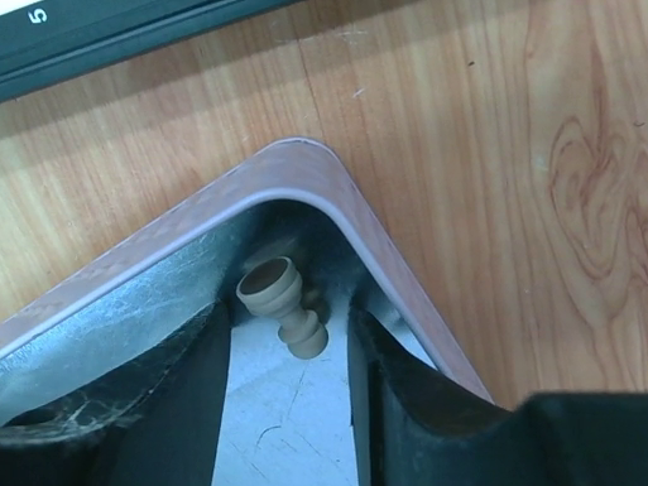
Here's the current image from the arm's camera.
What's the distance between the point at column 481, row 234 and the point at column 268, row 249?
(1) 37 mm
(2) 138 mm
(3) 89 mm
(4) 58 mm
4
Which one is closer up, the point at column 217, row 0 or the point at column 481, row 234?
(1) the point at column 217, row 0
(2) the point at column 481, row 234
1
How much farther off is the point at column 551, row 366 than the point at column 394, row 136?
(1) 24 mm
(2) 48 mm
1
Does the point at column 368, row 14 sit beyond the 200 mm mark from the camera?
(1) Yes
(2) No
2
